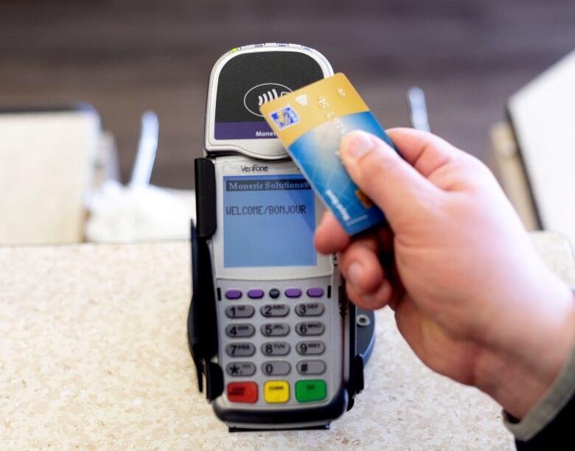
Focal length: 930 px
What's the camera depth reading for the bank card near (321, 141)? From the lens, the bank card near (321, 141) is about 0.520 m away.
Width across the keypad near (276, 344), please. Side to side, the width of the keypad near (276, 344) is about 0.058 m.
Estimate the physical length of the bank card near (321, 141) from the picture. The estimated length of the bank card near (321, 141) is 0.087 m.
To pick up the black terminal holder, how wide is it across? The width of the black terminal holder is 0.095 m.
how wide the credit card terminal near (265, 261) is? To grasp the credit card terminal near (265, 261), the gripper must open about 0.082 m.
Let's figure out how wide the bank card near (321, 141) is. The true width of the bank card near (321, 141) is 0.052 m.
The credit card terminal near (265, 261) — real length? The longest side of the credit card terminal near (265, 261) is approximately 0.218 m.
